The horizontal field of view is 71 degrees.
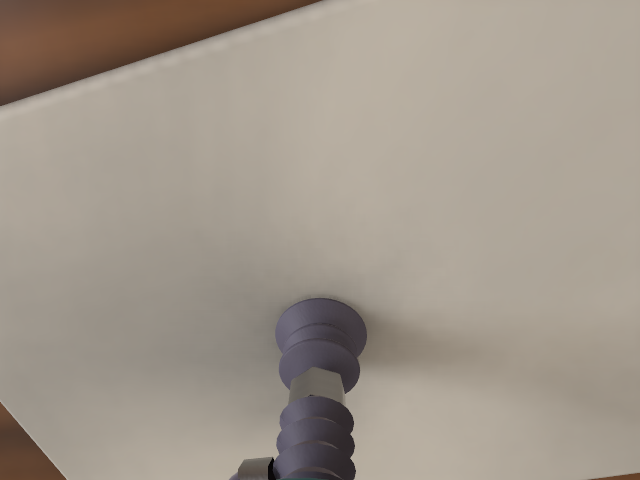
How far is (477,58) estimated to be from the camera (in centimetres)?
8.9

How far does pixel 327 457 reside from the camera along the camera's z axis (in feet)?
0.271

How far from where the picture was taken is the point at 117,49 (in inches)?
3.85

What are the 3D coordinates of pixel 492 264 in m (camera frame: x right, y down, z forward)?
(0.043, 0.006, 0.110)

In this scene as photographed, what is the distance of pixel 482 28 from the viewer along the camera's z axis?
86 millimetres

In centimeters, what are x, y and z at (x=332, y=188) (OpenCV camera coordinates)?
(0.3, -1.2, 10.3)

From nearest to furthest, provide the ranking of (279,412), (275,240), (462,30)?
(462,30) → (275,240) → (279,412)

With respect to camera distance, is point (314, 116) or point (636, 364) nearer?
point (314, 116)

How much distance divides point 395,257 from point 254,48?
57 millimetres

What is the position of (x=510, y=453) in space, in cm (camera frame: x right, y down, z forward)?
(6.1, 6.8, 14.3)

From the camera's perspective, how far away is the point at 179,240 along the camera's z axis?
11.1 cm

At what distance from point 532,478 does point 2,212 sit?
0.175m

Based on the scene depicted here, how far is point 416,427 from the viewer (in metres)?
0.139

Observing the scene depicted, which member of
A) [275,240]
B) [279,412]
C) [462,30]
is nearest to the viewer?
[462,30]

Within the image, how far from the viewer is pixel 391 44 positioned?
88mm

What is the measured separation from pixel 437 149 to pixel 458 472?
11.1cm

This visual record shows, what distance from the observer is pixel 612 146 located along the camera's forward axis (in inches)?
3.77

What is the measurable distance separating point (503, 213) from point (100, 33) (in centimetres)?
9.8

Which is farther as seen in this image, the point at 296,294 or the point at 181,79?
the point at 296,294

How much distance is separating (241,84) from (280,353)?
73mm

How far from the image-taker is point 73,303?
0.121m

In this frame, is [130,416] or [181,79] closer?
[181,79]

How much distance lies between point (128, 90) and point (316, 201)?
0.152 ft
